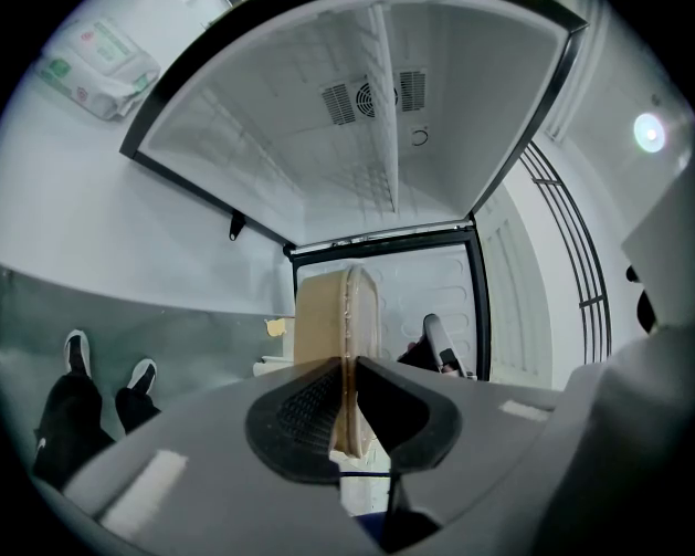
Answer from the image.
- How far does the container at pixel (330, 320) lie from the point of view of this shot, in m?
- 0.111 m
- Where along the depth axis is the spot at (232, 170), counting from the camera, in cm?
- 22.2 cm
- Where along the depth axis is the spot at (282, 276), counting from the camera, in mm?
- 408 mm
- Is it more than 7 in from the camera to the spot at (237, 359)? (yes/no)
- yes
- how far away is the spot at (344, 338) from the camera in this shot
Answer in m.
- 0.107 m
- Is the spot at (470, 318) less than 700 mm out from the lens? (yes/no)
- yes
